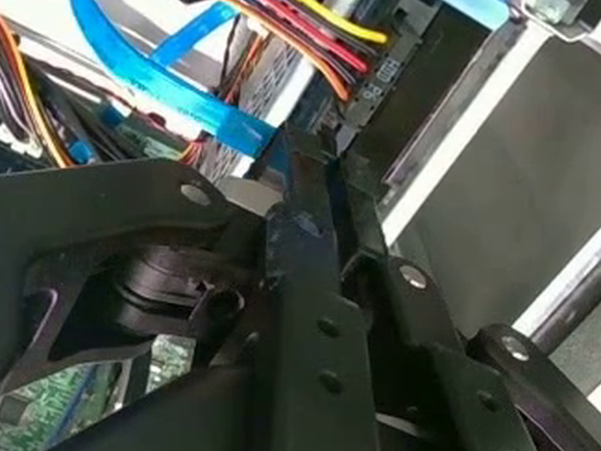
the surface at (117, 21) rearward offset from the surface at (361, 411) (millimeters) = 229
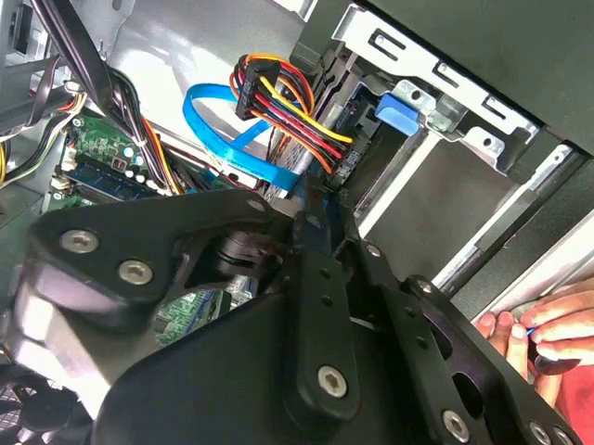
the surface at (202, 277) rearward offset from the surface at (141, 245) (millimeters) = 28
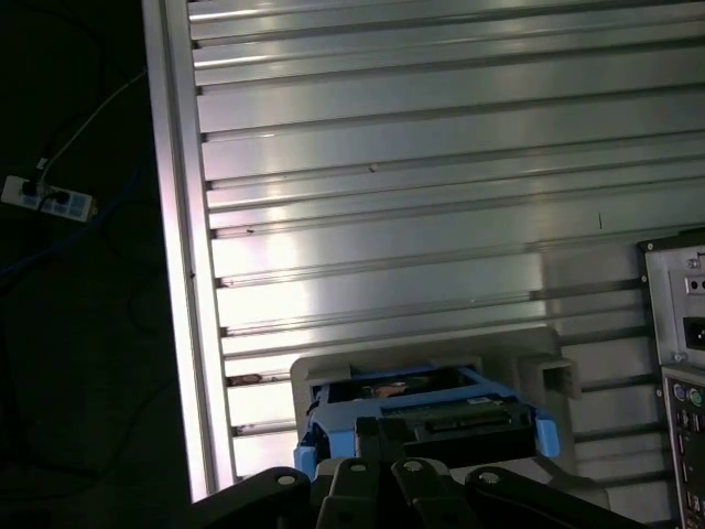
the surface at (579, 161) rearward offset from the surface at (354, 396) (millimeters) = 80
